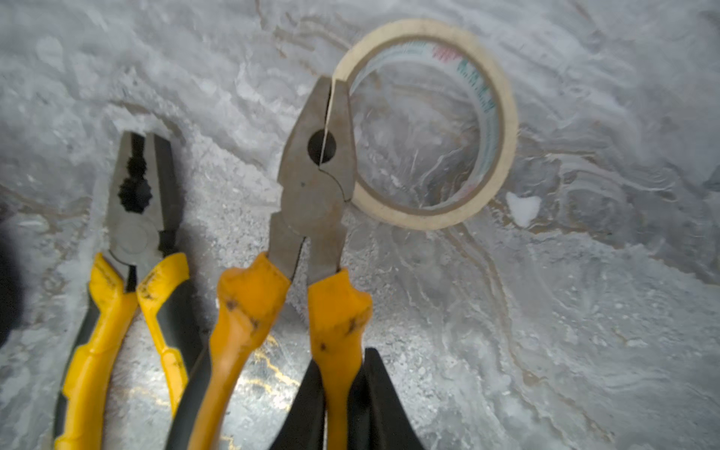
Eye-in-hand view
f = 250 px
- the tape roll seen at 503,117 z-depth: 130 mm
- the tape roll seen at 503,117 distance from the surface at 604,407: 172 mm
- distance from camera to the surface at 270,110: 129 mm
